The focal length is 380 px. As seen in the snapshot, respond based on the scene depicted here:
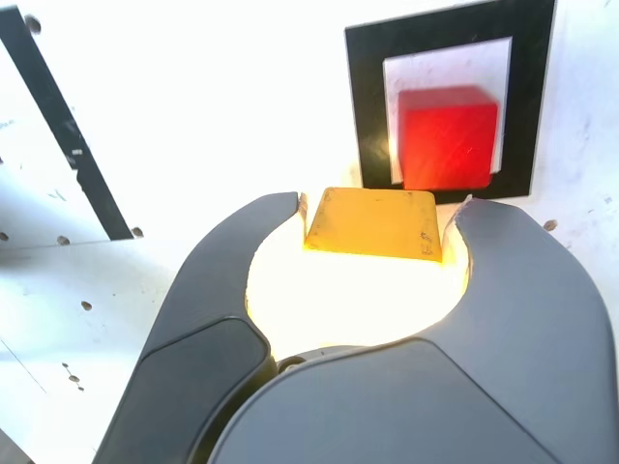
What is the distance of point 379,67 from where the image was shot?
0.646 ft

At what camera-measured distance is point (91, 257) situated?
29.3 centimetres

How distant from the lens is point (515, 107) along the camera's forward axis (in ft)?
0.654

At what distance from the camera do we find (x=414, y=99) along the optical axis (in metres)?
0.185

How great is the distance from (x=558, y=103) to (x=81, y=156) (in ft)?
0.935

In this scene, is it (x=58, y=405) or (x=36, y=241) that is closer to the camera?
(x=36, y=241)

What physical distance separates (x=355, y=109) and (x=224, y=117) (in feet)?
0.249

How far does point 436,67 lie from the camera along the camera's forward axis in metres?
0.193

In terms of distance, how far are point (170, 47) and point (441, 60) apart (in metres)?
0.144

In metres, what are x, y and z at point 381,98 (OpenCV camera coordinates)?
(0.041, -0.073, 0.205)

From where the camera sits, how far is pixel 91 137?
238 mm

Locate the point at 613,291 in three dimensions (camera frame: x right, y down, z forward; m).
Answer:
(0.206, 0.040, 0.251)

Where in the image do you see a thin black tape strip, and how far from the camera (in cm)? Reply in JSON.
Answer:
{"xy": [66, 130], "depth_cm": 23.8}

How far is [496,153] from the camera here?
213mm

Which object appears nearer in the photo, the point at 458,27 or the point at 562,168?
the point at 458,27

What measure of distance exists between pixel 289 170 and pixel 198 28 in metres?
0.091

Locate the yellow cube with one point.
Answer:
(374, 223)

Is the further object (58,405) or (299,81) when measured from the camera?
(58,405)

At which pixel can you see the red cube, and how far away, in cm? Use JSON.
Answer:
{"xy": [448, 136], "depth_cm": 17.2}

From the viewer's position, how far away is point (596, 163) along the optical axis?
0.209 meters
